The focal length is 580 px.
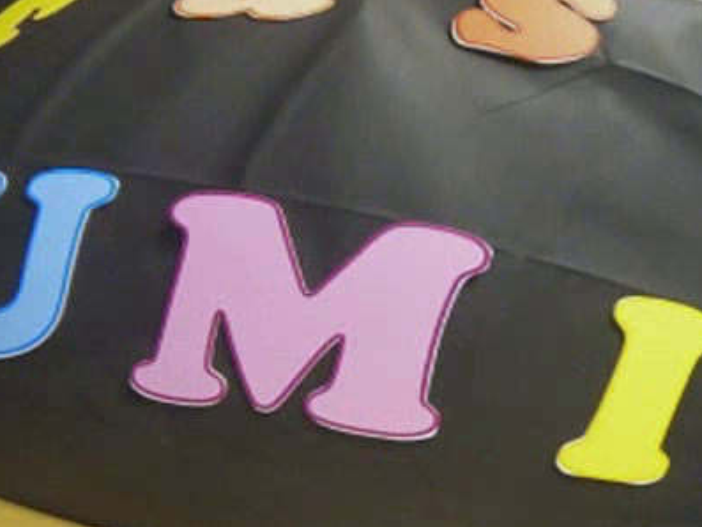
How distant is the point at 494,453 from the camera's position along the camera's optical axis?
67.5 cm

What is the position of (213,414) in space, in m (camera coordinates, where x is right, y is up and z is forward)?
(-0.192, -0.213, 0.715)

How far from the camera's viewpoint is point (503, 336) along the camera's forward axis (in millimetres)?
674

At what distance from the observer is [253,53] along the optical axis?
71.5 centimetres

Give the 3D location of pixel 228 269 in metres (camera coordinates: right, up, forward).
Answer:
(-0.156, -0.002, 0.710)

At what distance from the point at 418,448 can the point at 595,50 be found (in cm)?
65.4

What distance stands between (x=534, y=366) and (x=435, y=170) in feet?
1.016

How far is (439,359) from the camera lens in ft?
2.237

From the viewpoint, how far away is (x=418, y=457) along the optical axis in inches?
26.98

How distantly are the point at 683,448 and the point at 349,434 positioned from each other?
1.570ft

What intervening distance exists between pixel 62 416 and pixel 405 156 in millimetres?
636

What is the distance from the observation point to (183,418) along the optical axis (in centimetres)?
72.0

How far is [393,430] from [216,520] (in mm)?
308

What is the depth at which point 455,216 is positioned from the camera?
2.237 ft

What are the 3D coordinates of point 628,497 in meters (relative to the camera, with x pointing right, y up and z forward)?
(0.387, -0.372, 0.654)

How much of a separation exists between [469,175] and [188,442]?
0.537 metres

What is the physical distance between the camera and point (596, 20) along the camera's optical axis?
0.673 meters

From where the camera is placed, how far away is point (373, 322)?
690mm
